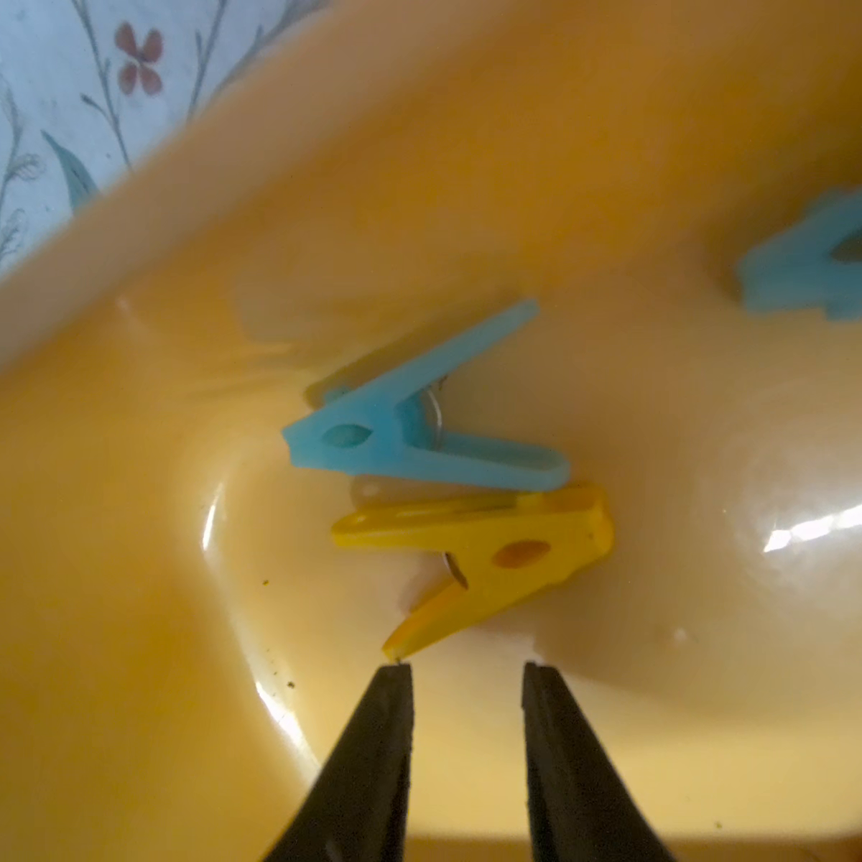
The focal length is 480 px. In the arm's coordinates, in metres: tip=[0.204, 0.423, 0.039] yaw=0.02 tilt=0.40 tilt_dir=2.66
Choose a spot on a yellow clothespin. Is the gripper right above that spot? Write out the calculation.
Yellow clothespin: at (483, 559)
Going straight down, the gripper lands at: (492, 643)
Error right in the image ≈ -0.001 m
Error up in the image ≈ 0.023 m
Image right, in the arm's axes = (cos(yaw), sin(yaw)) = (cos(0.02), sin(0.02)) = (1.000, 0.020)
Image up, in the arm's axes = (-sin(yaw), cos(yaw)) = (-0.020, 1.000)
Move = error right × image right + error up × image up = -0.001 × (1.000, 0.020) + 0.023 × (-0.020, 1.000) = (-0.001, 0.023) m
Target = tip + move = (0.204, 0.423) + (-0.001, 0.023) = (0.203, 0.446) m
Length of the move = √((-0.001)² + 0.023²) = 0.023 m
Lined up (within 0.02 m)? 0.023 ≥ 0.02, so no
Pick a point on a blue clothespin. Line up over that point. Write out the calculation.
Blue clothespin: at (415, 441)
Going straight down, the gripper lands at: (492, 643)
Error right in the image ≈ -0.013 m
Error up in the image ≈ 0.047 m
Image right, in the arm's axes = (cos(yaw), sin(yaw)) = (cos(0.02), sin(0.02)) = (1.000, 0.020)
Image up, in the arm's axes = (-sin(yaw), cos(yaw)) = (-0.020, 1.000)
Move = error right × image right + error up × image up = -0.013 × (1.000, 0.020) + 0.047 × (-0.020, 1.000) = (-0.014, 0.047) m
Target = tip + move = (0.204, 0.423) + (-0.014, 0.047) = (0.190, 0.470) m
Length of the move = √((-0.014)² + 0.047²) = 0.049 m
Already lined up (within 0.02 m)? 0.049 ≥ 0.02, so no
